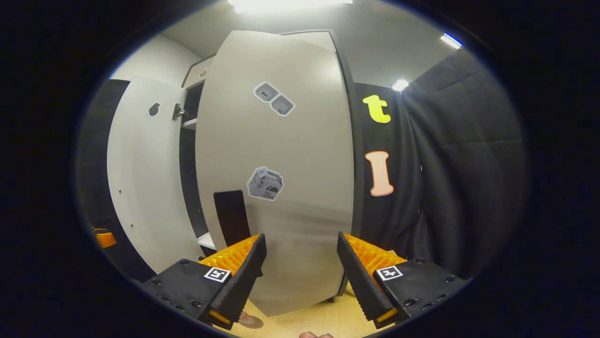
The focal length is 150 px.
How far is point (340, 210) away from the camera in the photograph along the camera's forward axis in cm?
27.8

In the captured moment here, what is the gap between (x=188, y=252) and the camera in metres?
0.343

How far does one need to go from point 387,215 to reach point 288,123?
94.9cm

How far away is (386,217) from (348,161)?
0.841 meters

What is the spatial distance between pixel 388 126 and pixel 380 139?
15.2 cm

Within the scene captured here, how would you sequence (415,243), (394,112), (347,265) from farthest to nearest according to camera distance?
1. (394,112)
2. (415,243)
3. (347,265)

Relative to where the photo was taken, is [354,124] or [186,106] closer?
[354,124]

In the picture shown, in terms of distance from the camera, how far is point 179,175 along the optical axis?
0.385 meters

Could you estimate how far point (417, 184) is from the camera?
79.5cm

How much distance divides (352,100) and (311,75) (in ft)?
0.347

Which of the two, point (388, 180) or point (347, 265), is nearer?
point (347, 265)

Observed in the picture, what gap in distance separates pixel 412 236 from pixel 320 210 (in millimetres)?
1004

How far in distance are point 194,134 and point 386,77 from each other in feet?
5.284

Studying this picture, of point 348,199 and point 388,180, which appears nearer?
point 348,199

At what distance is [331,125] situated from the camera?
10.39 inches

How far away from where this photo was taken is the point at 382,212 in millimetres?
844

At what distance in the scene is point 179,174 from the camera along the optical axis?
1.277ft

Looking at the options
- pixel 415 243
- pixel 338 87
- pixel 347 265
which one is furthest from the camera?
pixel 415 243

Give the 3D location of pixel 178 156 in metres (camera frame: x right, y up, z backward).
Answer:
(-0.417, 0.061, -0.378)

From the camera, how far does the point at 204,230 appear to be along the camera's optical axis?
18.56 inches

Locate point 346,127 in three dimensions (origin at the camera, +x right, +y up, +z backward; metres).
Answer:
(0.088, 0.098, -0.266)

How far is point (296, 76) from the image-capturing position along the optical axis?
25.0 cm

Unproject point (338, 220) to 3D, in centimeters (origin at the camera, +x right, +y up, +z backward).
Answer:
(7.7, -11.0, -28.0)
